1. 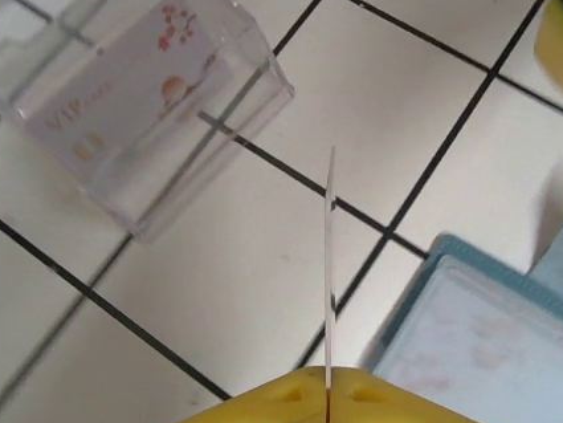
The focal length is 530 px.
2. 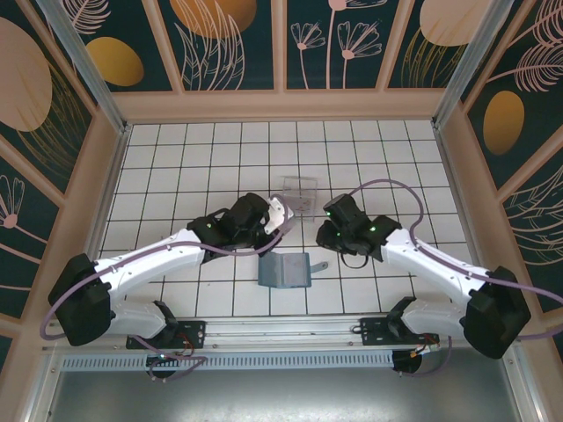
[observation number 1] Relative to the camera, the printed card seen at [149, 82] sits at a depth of 0.235 m.
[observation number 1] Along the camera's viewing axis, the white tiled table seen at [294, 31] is 0.276 m out.
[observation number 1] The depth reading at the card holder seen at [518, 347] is 0.211 m.
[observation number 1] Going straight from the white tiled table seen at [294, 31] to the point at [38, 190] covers 0.152 m.
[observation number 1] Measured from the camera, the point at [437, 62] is 0.261 m away.
